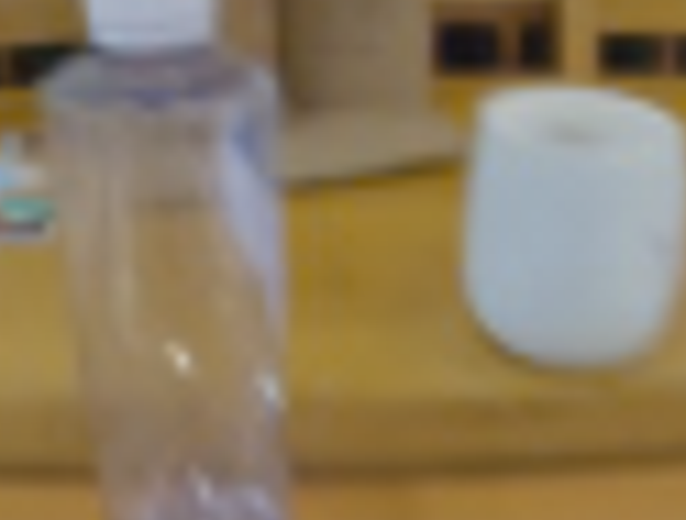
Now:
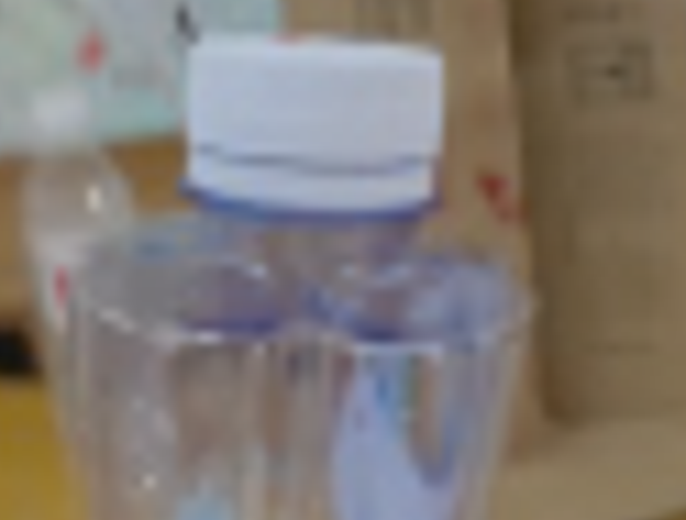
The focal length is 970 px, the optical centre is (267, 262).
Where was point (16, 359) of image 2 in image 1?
out of view
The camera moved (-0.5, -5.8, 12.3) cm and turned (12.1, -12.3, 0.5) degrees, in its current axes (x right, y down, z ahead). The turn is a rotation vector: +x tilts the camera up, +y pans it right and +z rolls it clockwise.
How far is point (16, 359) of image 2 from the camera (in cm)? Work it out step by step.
In image 1: out of view, so can't triangulate
Estimated depth ≈ 84.2 cm
